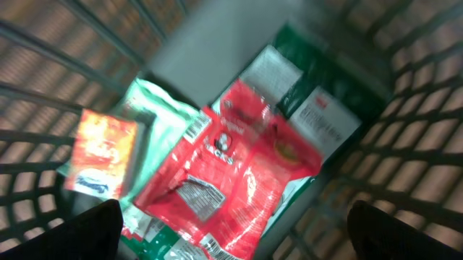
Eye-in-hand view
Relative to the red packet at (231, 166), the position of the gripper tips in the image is lower.
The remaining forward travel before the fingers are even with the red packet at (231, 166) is 12.2 centimetres.
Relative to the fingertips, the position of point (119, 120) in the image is higher.
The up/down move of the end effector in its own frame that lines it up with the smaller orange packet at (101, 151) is 3.7 centimetres down.
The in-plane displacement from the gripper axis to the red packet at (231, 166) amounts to 0.1 centimetres left and 6.2 centimetres down.
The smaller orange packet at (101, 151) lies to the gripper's left.
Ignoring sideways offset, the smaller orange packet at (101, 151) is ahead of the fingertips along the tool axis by 11.0 centimetres.
